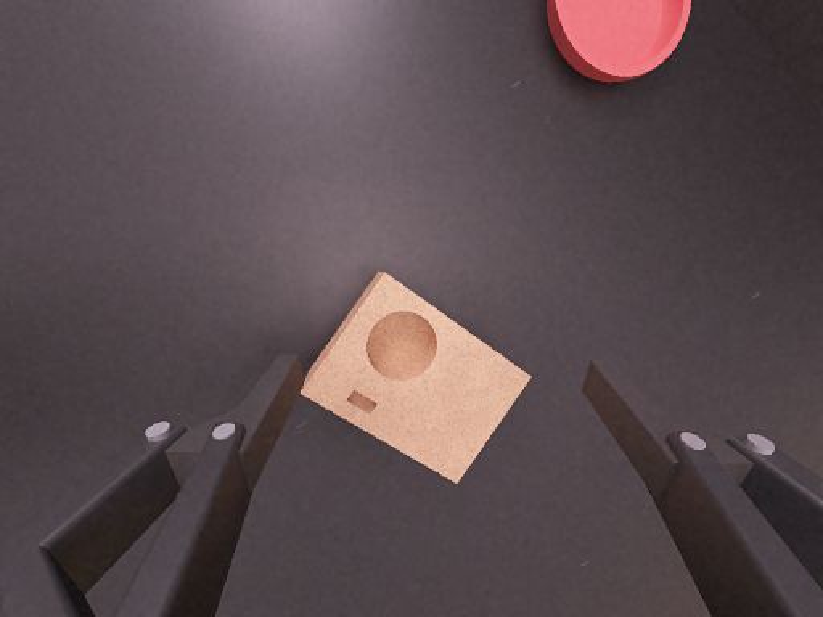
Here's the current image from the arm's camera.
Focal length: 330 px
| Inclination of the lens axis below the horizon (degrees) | 77 |
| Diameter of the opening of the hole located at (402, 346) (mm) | 31 |
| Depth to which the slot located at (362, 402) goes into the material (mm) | 5 |
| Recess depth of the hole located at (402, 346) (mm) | 16 |
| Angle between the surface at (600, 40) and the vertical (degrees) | 90 |
